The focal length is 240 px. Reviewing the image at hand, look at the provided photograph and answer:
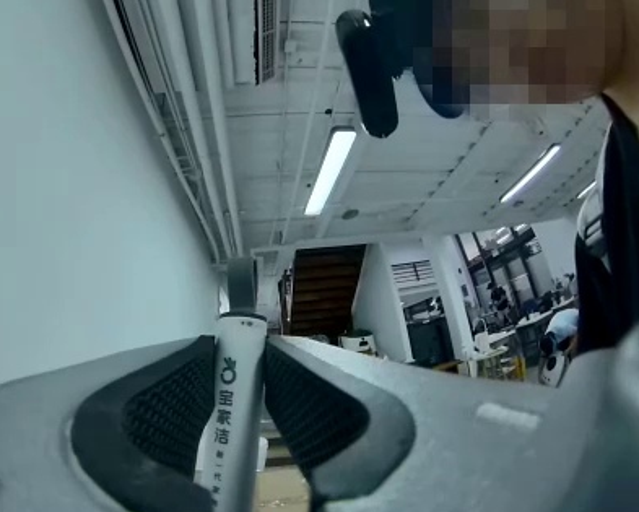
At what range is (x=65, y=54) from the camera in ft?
1.26

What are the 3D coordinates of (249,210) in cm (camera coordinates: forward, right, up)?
(305.3, -88.8, 58.5)

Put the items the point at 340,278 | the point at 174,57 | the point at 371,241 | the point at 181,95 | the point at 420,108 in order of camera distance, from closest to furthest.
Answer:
1. the point at 174,57
2. the point at 181,95
3. the point at 420,108
4. the point at 371,241
5. the point at 340,278

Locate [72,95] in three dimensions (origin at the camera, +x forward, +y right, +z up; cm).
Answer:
(48.2, -88.2, 59.3)

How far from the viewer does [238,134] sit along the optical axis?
1879 millimetres

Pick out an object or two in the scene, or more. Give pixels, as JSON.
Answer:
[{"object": "toilet brush", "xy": [230, 431]}]

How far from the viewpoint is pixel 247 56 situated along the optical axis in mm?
1114

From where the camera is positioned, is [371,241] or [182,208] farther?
[371,241]

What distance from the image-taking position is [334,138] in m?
1.77

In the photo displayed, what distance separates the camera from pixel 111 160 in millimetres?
826

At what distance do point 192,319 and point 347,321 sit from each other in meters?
3.35

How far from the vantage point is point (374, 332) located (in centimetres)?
423.9

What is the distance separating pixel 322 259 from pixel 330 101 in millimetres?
2968

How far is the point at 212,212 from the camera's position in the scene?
2515 millimetres

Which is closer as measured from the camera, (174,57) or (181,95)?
(174,57)

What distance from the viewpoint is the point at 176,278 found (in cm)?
182.5

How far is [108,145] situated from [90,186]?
27.4 cm

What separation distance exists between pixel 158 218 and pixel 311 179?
175.7 centimetres
